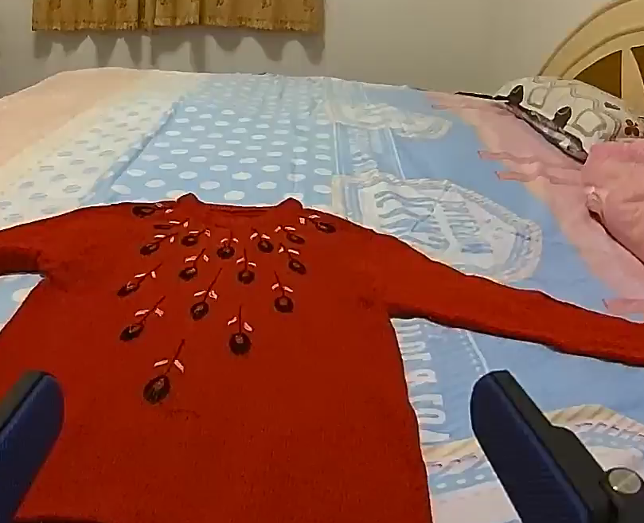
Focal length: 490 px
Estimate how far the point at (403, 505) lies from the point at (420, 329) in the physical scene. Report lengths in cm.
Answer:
22.0 cm
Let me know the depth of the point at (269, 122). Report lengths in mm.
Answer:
1054 mm
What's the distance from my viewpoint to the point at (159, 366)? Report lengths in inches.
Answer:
14.8 in
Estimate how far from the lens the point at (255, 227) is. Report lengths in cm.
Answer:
63.0 cm
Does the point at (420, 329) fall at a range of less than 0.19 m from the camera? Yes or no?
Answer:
No
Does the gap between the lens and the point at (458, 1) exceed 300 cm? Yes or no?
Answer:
No
